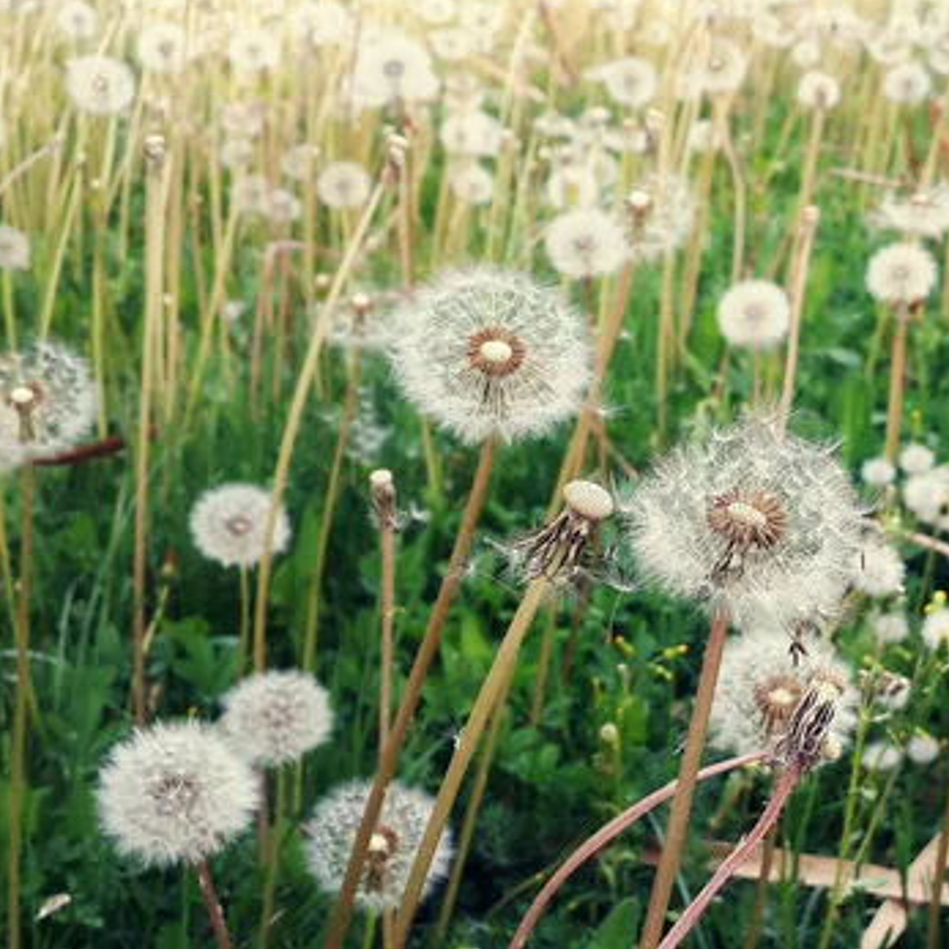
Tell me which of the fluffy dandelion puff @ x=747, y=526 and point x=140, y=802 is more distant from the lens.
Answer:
Point x=140, y=802.
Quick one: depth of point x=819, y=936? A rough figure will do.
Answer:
~675 mm.
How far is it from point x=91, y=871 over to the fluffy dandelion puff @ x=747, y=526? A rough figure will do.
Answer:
~279 mm.
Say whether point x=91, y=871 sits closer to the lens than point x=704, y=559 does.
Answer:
No.
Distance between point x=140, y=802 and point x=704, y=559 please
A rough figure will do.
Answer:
~175 mm.
